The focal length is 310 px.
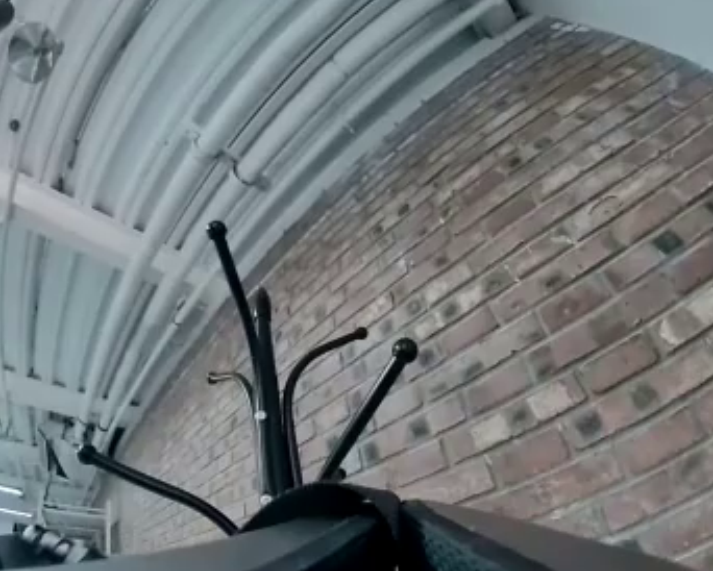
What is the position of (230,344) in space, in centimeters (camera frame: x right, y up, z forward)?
(-52.2, -23.2, 124.9)

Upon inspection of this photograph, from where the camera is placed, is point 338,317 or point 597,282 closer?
point 597,282

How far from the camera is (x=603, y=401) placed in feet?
1.076

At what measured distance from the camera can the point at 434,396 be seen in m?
0.517

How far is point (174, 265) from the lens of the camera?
1.311 meters

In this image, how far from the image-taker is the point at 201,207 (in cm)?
149.0

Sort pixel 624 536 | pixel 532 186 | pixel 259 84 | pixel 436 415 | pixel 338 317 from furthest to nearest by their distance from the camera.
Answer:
pixel 259 84 → pixel 338 317 → pixel 532 186 → pixel 436 415 → pixel 624 536

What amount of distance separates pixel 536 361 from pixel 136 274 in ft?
4.928

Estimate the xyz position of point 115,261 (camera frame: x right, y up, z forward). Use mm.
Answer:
(-1206, 156, 1425)

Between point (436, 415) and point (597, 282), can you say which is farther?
point (436, 415)

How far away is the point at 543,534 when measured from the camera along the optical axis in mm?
59

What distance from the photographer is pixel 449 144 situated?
2.749 feet

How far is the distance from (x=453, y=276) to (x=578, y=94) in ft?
1.811

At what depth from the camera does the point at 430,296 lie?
2.069ft

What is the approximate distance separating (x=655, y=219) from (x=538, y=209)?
0.694ft

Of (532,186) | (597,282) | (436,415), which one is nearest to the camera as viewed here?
(597,282)

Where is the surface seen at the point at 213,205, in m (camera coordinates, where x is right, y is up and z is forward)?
(-0.542, 0.313, 1.173)

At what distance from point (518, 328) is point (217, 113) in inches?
42.07

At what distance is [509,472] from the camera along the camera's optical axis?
36.9cm

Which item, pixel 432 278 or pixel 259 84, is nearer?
pixel 432 278

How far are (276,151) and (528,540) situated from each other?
1184 mm

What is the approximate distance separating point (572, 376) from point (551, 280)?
167 millimetres

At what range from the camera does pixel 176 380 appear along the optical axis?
166.3 centimetres
